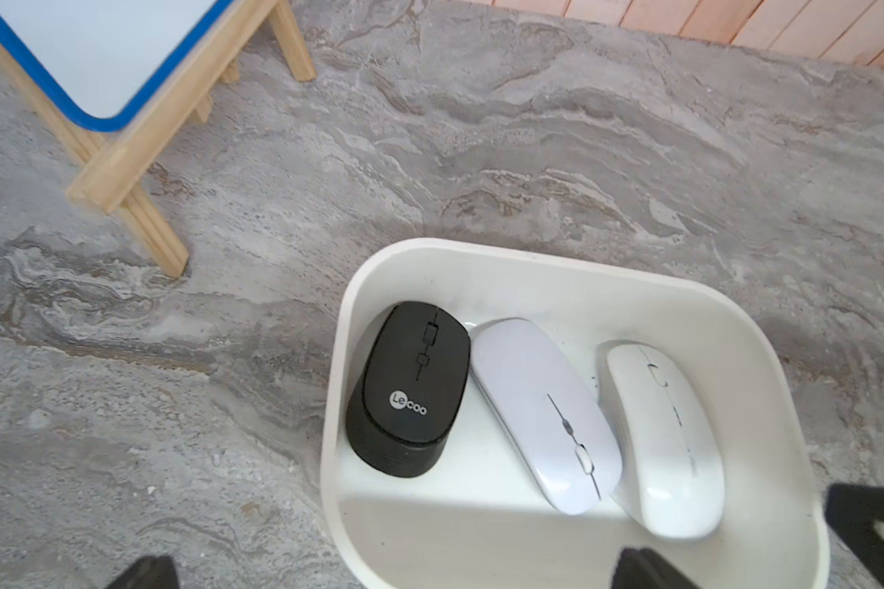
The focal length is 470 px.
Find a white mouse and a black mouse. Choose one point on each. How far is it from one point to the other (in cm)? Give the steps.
White mouse: at (672, 483), depth ≈ 25.2 cm
Black mouse: at (405, 397), depth ≈ 24.5 cm
Gap in the image plane ≈ 15.2 cm
Depth gap = 25.2 - 24.5 = 0.7 cm
Total distance = √(gap in the image plane² + depth gap²) = √(15.2² + 0.7²) = 15.2 cm
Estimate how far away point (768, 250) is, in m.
0.372
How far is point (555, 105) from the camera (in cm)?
39.9
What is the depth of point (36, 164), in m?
0.301
